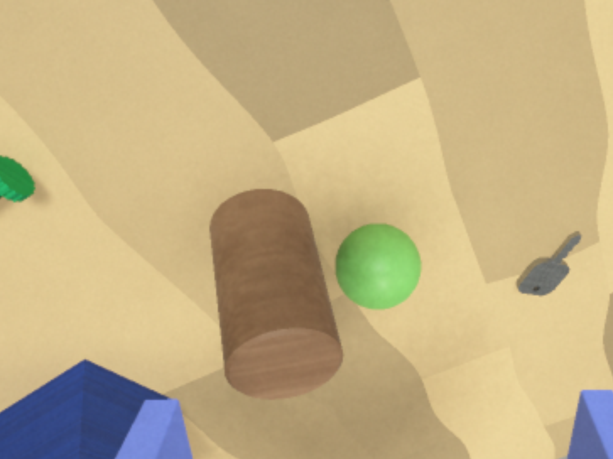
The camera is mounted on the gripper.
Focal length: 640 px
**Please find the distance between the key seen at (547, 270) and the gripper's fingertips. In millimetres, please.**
Roughly 204 millimetres.

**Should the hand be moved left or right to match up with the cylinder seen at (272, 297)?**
My answer: left.

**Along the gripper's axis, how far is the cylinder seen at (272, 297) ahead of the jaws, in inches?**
About 3.0 inches, forward only.

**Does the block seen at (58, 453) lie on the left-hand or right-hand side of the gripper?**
Left, as far as I can tell.

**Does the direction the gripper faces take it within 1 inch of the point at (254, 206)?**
nope

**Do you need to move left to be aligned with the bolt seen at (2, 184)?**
yep

